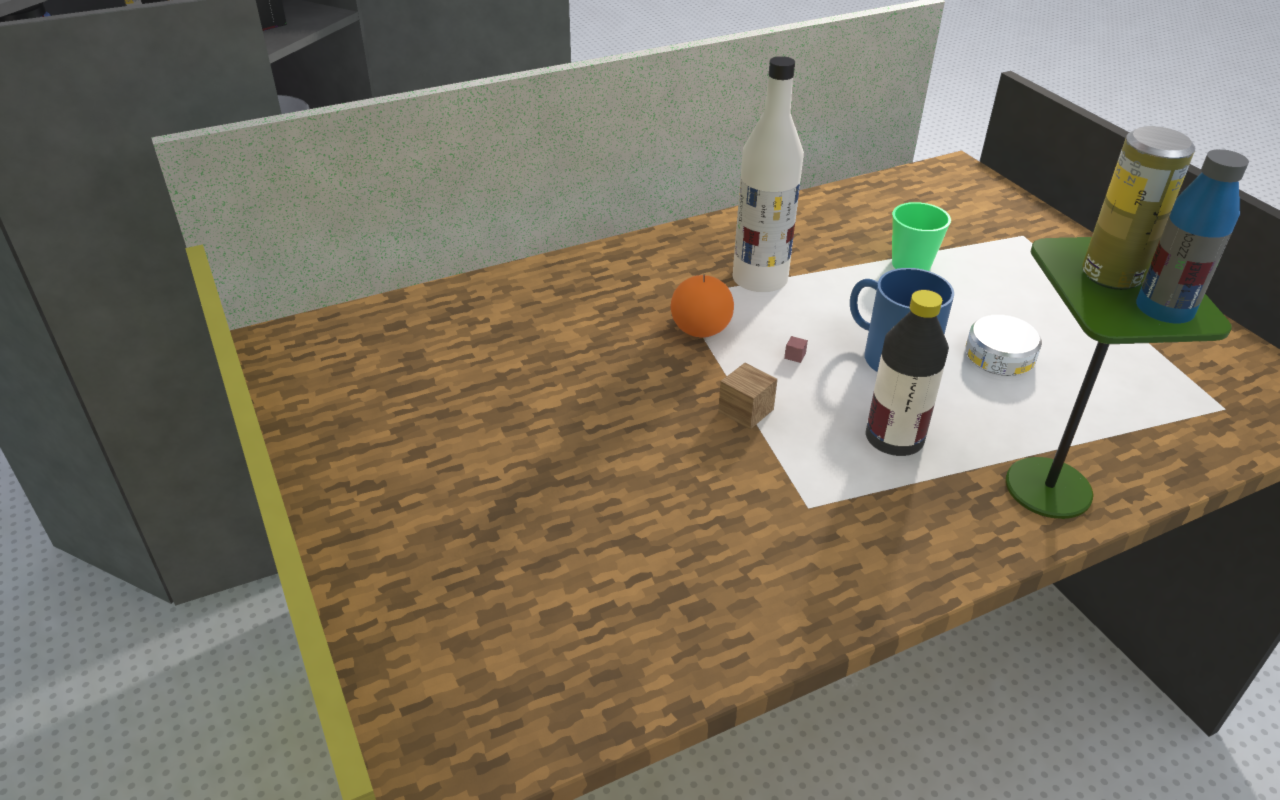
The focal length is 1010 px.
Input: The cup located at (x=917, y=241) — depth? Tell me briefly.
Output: The estimated depth of the cup located at (x=917, y=241) from the camera is 1.35 m.
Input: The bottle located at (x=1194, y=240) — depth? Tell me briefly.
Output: The estimated depth of the bottle located at (x=1194, y=240) from the camera is 0.81 m.
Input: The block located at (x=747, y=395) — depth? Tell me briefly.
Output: The estimated depth of the block located at (x=747, y=395) from the camera is 1.12 m.
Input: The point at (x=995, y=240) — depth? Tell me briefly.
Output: The estimated depth of the point at (x=995, y=240) from the camera is 1.47 m.
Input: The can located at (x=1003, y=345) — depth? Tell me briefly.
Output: The estimated depth of the can located at (x=1003, y=345) from the camera is 1.21 m.
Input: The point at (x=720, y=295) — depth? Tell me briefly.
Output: The estimated depth of the point at (x=720, y=295) from the camera is 1.24 m.
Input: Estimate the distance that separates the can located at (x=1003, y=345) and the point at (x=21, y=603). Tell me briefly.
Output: Straight-line distance, the can located at (x=1003, y=345) to the point at (x=21, y=603): 1.71 m.
